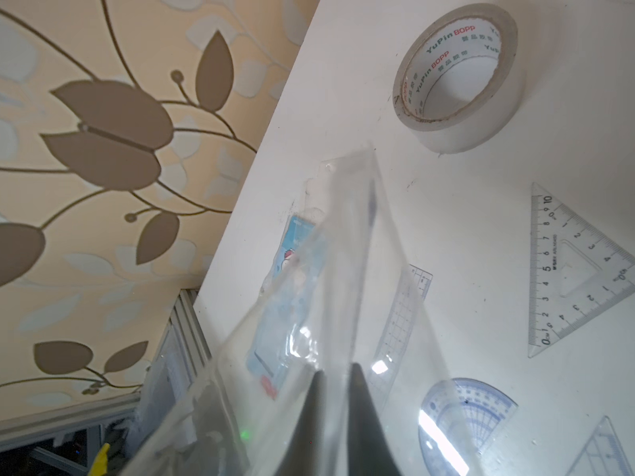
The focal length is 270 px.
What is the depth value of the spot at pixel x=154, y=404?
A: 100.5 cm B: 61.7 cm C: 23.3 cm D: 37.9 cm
B
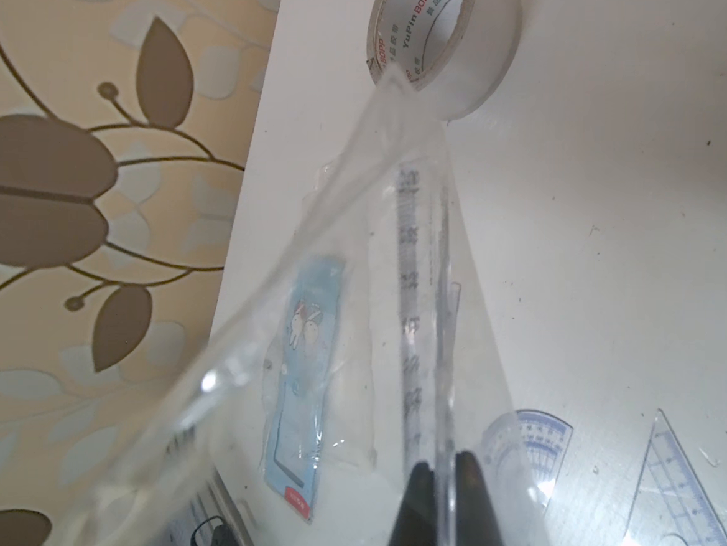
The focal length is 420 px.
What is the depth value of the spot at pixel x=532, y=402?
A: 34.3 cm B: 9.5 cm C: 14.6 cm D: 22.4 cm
D
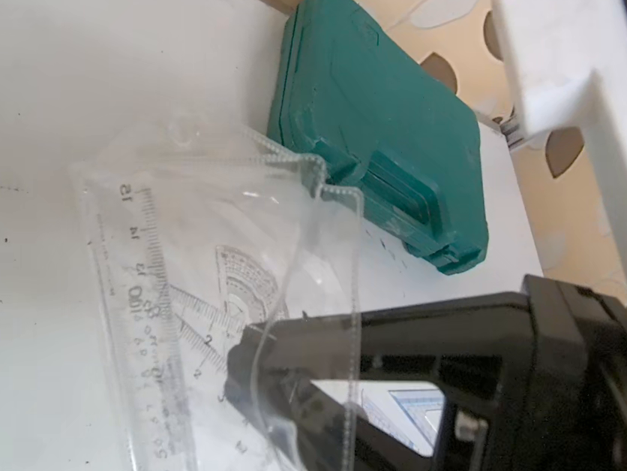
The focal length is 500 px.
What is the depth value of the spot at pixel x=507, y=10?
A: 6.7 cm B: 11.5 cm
B
